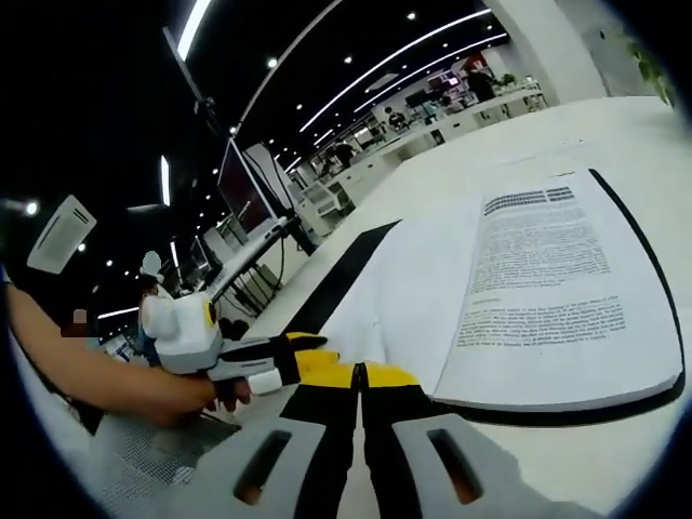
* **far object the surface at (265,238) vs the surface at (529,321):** surface at (265,238)
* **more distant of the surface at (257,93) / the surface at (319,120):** surface at (319,120)
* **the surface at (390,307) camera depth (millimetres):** 238
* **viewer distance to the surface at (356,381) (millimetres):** 91
